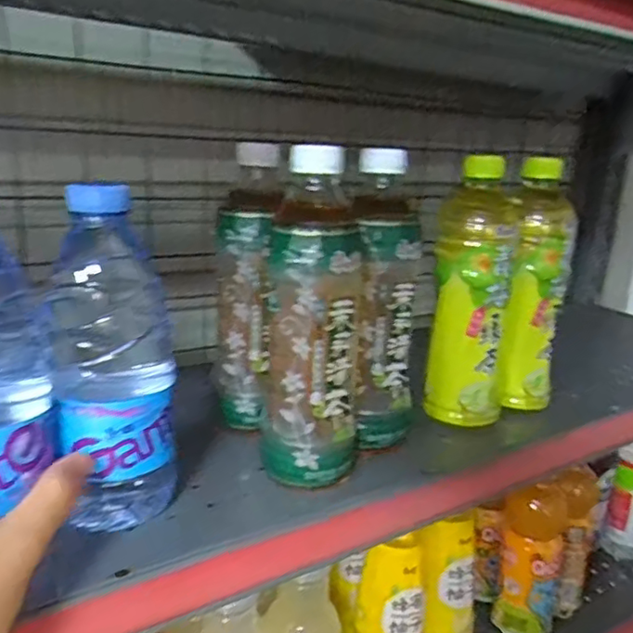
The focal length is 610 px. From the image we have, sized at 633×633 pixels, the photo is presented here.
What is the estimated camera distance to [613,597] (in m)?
0.753

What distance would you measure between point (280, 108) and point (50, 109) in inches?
8.24

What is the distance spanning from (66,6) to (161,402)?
332 mm

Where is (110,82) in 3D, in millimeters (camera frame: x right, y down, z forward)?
(-174, -198, 512)

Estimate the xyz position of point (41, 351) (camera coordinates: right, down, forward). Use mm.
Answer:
(-142, 18, 313)

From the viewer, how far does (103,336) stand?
33.4 cm

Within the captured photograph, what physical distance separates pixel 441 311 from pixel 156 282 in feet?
0.796

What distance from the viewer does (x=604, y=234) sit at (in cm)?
99.7

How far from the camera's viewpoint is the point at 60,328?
319 millimetres

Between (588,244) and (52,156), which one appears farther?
(588,244)

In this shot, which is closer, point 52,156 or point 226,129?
point 52,156

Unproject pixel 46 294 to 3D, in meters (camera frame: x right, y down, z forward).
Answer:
(-0.138, -0.011, 0.311)

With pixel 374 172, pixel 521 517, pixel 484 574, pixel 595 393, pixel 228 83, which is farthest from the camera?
pixel 595 393

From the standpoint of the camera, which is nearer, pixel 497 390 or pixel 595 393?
pixel 497 390

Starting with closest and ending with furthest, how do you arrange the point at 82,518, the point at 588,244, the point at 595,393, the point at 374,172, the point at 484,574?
the point at 82,518 → the point at 374,172 → the point at 484,574 → the point at 588,244 → the point at 595,393

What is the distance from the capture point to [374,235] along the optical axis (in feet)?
1.344

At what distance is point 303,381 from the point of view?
0.380m

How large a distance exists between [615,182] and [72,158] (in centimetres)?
72.4

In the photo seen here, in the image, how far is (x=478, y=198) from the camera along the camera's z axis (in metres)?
0.476

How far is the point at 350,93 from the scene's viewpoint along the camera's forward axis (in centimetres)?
64.9

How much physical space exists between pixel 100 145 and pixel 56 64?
2.72 inches

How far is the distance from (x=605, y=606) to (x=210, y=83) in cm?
75.6

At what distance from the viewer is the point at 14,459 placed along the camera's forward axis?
294 mm
